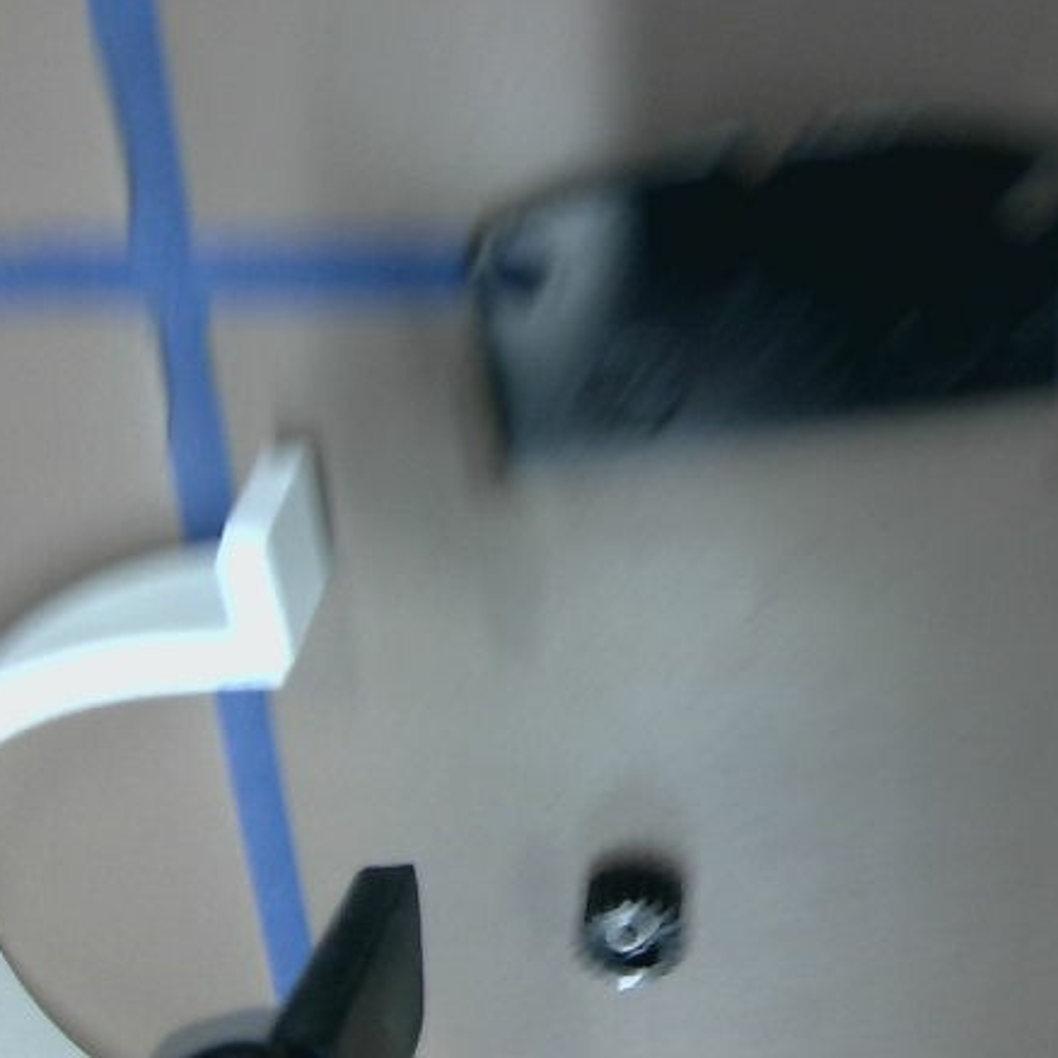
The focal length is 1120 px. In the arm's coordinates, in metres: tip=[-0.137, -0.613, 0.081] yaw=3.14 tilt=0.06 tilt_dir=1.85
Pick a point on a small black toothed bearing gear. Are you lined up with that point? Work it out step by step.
Small black toothed bearing gear: at (631, 923)
Spot straight below the gripper: (720, 672)
Error right in the picture: about -0.022 m
Error up in the picture: about -0.064 m
Picture right, in the arm's axes = (cos(yaw), sin(yaw)) = (cos(3.14), sin(3.14)) = (-1.000, 0.002)
Picture up, in the arm's axes = (-sin(yaw), cos(yaw)) = (-0.002, -1.000)
Move = error right * picture right + error up * picture up = -0.022 * (-1.000, 0.002) + (-0.064) * (-0.002, -1.000) = (0.022, 0.064) m
Goal = tip + move = (-0.137, -0.613) + (0.022, 0.064) = (-0.115, -0.549) m
Length of the move = sqrt(0.022^2 + 0.064^2) = 0.068 m
Lined up (within 0.02 m)? 0.068 >= 0.02, so no
